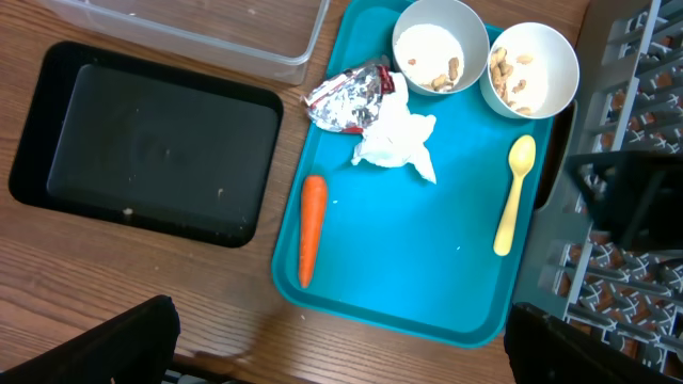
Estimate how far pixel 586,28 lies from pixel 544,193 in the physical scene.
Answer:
around 24 centimeters
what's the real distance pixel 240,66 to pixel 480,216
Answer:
around 35 centimeters
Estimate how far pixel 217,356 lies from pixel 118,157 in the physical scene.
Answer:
around 27 centimeters
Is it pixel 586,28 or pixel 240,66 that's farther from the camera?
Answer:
pixel 586,28
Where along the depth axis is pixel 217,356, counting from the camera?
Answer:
around 42 centimeters
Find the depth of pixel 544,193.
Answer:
around 46 centimeters
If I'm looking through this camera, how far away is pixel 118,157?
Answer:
around 42 centimeters
